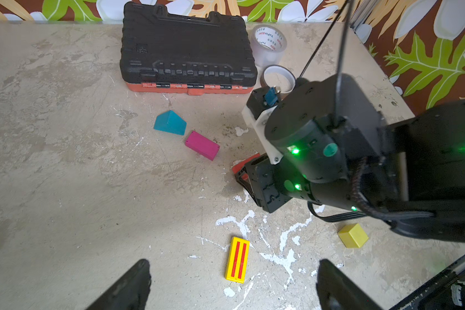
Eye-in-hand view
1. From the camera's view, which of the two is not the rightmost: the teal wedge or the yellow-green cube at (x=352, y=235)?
the teal wedge
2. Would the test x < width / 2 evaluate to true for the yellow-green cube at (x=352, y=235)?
no
